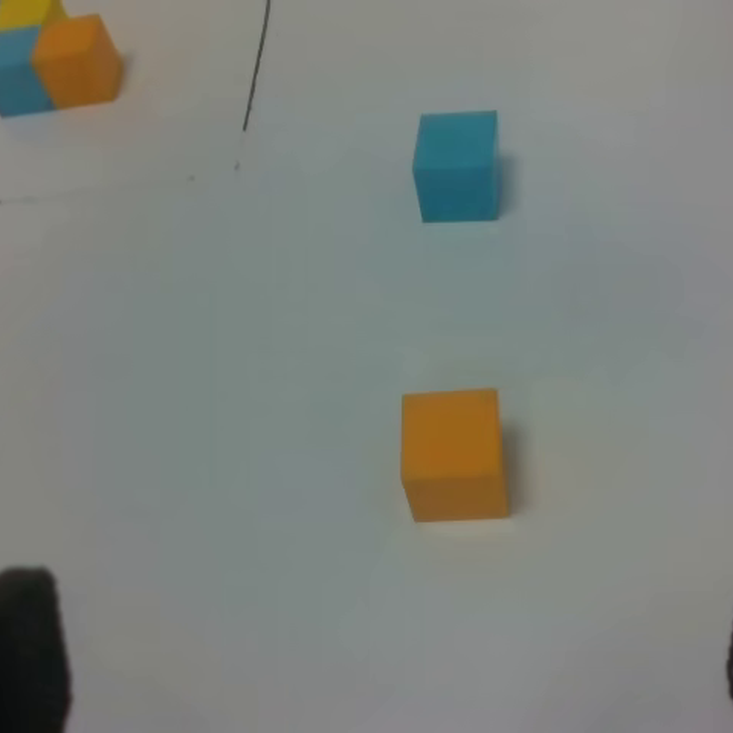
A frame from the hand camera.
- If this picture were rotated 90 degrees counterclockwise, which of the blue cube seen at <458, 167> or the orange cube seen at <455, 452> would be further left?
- the blue cube
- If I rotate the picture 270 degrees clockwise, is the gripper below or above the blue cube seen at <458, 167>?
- below
